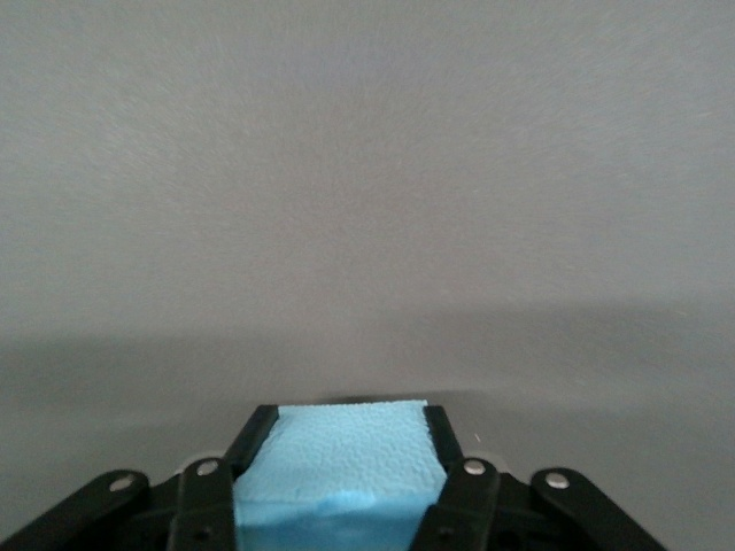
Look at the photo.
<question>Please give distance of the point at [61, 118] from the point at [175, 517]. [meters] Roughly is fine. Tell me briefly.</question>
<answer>The distance is about 0.17 m.</answer>
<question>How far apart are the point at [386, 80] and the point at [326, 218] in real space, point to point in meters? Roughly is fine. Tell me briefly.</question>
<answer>approx 0.06 m</answer>
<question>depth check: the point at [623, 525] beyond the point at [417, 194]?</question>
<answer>No</answer>
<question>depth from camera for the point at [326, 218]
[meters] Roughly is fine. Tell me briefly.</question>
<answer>The camera is 0.19 m from the point at [326, 218].</answer>
